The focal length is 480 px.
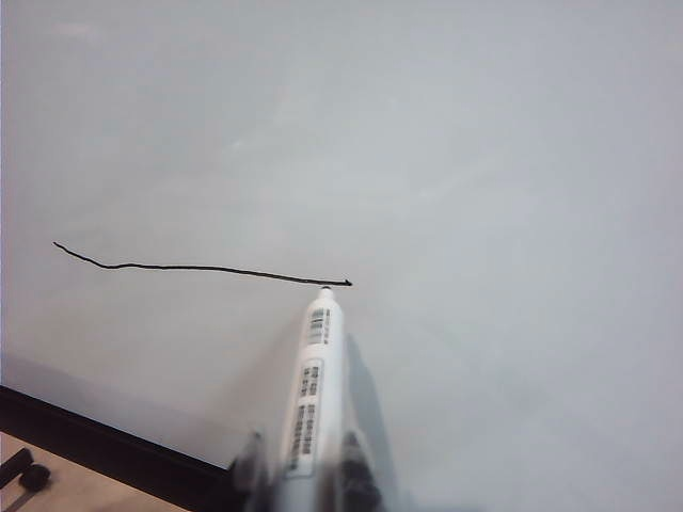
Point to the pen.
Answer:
[313,389]

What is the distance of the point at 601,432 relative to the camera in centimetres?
22.4

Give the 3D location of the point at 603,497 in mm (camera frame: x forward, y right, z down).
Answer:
(237, 125, 119)

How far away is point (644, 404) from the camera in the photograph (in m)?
0.21

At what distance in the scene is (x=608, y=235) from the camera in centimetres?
19.5

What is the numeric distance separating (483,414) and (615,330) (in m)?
0.08

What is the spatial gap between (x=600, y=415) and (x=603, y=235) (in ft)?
0.28

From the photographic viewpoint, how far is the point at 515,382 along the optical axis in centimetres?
23.2

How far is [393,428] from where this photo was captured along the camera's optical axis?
278 millimetres

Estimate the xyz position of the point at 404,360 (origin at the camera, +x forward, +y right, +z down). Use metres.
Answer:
(0.256, 0.030, 0.056)

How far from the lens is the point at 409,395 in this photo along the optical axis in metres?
0.26

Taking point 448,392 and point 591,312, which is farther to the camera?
point 448,392

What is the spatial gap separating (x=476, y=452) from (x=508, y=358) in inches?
2.56

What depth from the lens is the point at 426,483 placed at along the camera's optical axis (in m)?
0.28

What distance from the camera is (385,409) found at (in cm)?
27.5

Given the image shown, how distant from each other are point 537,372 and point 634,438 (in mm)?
50

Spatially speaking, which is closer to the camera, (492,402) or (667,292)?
(667,292)
